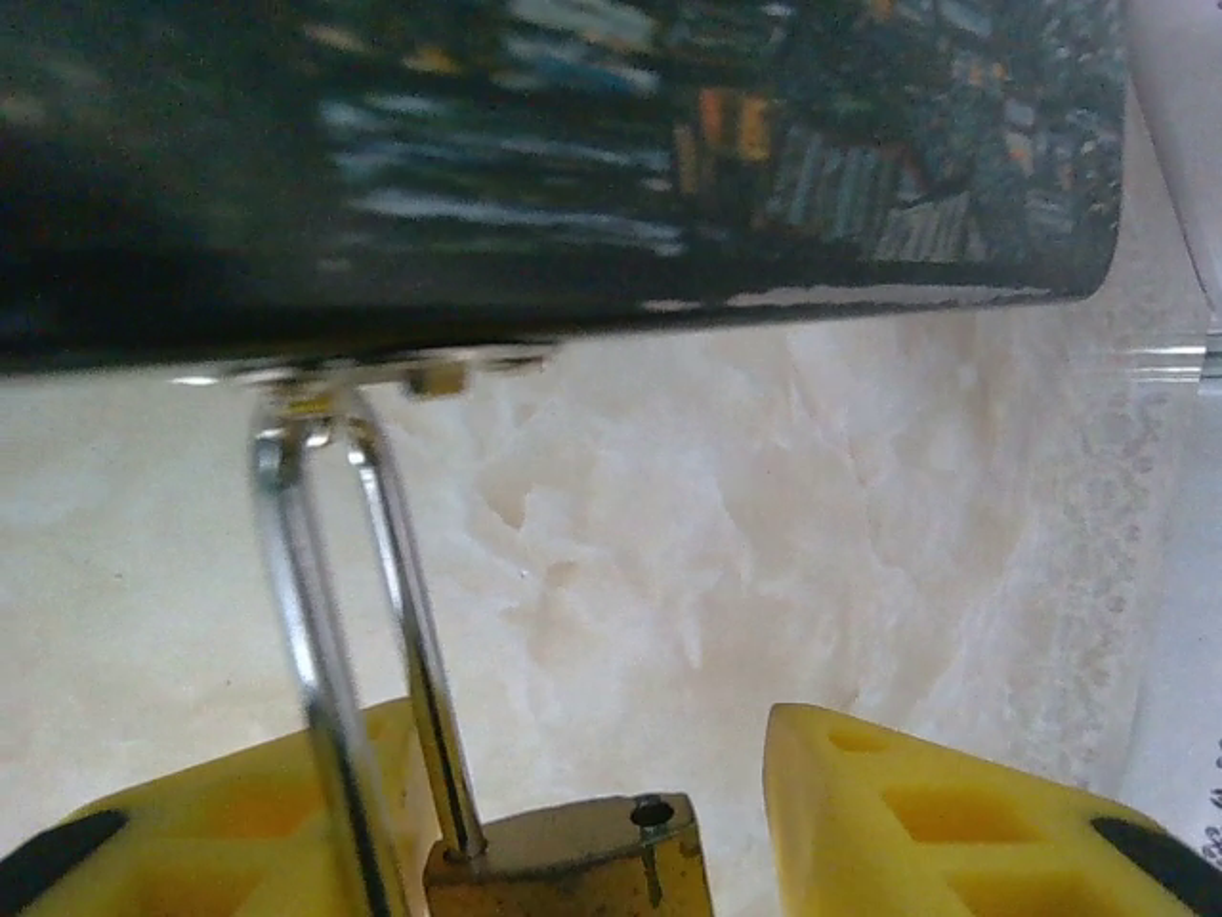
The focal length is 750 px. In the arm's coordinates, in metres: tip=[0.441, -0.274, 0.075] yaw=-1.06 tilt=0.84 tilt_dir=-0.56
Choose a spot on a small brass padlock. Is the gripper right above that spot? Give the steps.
Small brass padlock: at (573, 864)
Spot straight below the gripper: (385, 635)
Offset right in the picture ≈ -0.017 m, after correcting for the viewing angle (in raw pixels, the point is right of the landing spot)
Offset up in the picture ≈ -0.002 m
Picture right, in the arm's axes = (cos(yaw), sin(yaw)) = (cos(-1.06), sin(-1.06)) = (0.489, -0.872)
Picture up, in the arm's axes = (-sin(yaw), cos(yaw)) = (0.872, 0.489)
Move = offset right × picture right + offset up × picture up = -0.017 × (0.489, -0.872) + (-0.002) × (0.872, 0.489) = (-0.010, 0.014) m
New position = tip + move = (0.441, -0.274) + (-0.010, 0.014) = (0.431, -0.260) m
Distance to move = √((-0.010)² + 0.014²) = 0.017 m
Lined up (within 0.02 m)? 0.017 < 0.02, so yes
